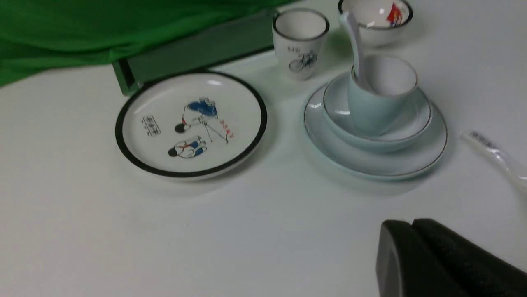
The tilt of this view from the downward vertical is 41°.
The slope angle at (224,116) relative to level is 2°.
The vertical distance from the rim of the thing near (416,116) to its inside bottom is 0.040 metres.
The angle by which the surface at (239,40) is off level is 1°.
